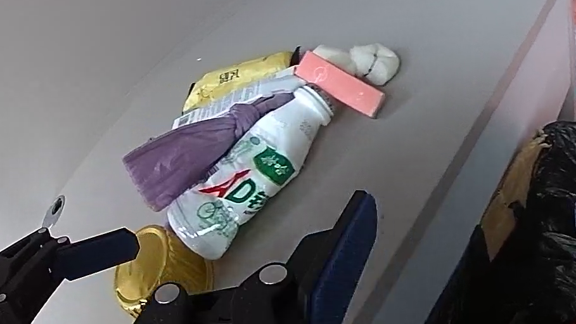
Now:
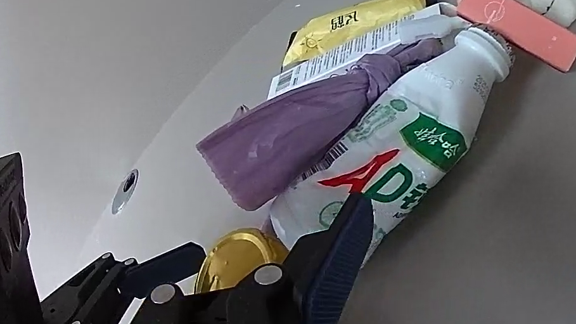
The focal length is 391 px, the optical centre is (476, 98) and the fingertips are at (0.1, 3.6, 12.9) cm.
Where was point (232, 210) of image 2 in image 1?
[144, 209]
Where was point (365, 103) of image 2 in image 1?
[234, 138]
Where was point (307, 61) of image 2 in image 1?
[200, 108]
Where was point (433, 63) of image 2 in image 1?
[277, 111]
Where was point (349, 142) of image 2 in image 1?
[221, 165]
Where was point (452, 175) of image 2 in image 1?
[291, 189]
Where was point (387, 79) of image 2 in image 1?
[249, 122]
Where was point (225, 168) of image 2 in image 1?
[139, 177]
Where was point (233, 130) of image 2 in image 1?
[145, 151]
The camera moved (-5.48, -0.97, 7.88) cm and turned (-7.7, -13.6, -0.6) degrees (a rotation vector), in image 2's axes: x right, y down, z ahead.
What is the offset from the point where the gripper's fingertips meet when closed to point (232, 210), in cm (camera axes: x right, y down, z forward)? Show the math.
Same point in image 1: (144, 209)
Lens distortion: too large to triangulate
Estimated depth ≈ 22.9 cm
Right of the camera ≈ -17.3 cm
Down from the camera ≈ 7.9 cm
From the fingertips = (right, down, depth) − fingertips = (-17.3, 7.9, 22.9) − (0.1, 3.6, 12.9) = (-17.4, 4.3, 10.0) cm
Between the fingers? no
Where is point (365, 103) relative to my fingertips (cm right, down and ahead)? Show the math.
Same point in image 1: (234, 138)
Lens distortion: too large to triangulate
Estimated depth ≈ 20.0 cm
Right of the camera = (x − centre x) × depth ÷ focal length = (365 − 476) × 20.0 ÷ 391 = -5.7 cm
Down from the camera = (y − centre y) × depth ÷ focal length = (103 − 98) × 20.0 ÷ 391 = 0.3 cm
From the fingertips = (right, down, depth) − fingertips = (-5.7, 0.3, 20.0) − (0.1, 3.6, 12.9) = (-5.8, -3.3, 7.1) cm
Between the fingers? no
